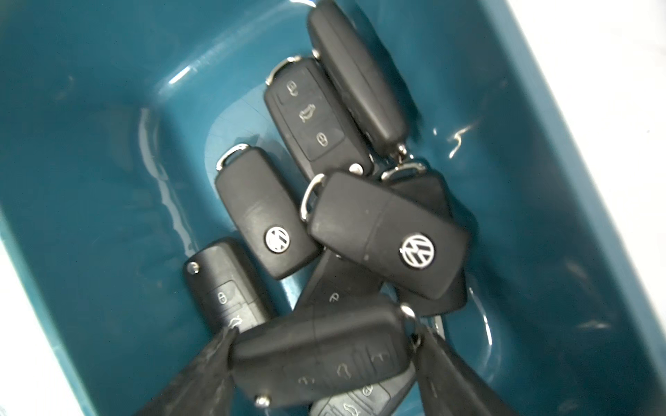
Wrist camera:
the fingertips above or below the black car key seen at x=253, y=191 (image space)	below
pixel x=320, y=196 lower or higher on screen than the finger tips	higher
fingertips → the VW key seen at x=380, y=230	5 centimetres
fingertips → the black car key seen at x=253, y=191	7 centimetres
